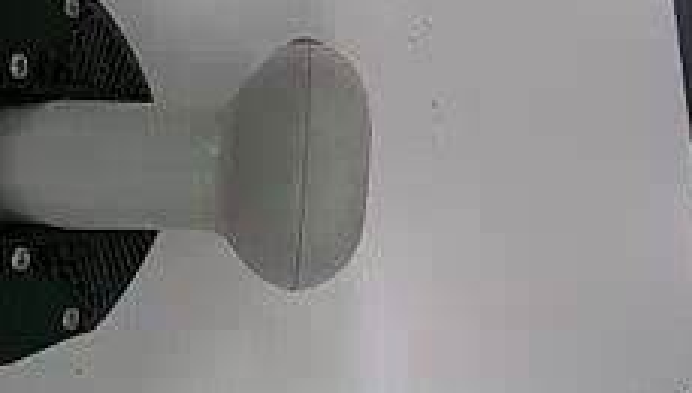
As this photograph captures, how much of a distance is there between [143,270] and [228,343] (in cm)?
4.0

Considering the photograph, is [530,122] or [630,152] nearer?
[530,122]

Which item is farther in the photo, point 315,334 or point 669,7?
point 669,7

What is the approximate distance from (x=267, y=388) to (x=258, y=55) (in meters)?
0.123

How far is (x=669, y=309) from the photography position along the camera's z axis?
0.391 m

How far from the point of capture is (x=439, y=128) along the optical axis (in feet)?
0.963

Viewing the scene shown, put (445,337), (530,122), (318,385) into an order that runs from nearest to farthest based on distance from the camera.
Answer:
(318,385) < (445,337) < (530,122)

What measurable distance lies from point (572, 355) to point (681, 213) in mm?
133

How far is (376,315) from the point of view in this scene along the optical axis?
27.1 cm

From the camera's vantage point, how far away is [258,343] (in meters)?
0.242

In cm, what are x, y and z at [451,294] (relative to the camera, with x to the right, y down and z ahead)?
(4.7, 4.3, 29.5)

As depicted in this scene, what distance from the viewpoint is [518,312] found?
1.041 ft

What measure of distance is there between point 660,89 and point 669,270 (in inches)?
4.36

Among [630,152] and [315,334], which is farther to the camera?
[630,152]

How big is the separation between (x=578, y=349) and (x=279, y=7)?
9.03 inches

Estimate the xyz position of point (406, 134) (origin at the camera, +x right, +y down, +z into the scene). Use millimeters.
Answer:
(26, -27, 283)

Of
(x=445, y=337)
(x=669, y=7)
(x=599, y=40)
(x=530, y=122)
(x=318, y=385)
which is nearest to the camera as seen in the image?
(x=318, y=385)

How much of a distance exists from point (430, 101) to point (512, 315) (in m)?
0.110

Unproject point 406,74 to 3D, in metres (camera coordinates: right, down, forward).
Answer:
(0.026, -0.054, 0.284)

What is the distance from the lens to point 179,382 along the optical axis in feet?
0.739

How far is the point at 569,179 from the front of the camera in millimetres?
343

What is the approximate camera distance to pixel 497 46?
31.7 centimetres

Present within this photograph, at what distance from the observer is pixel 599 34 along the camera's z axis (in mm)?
363
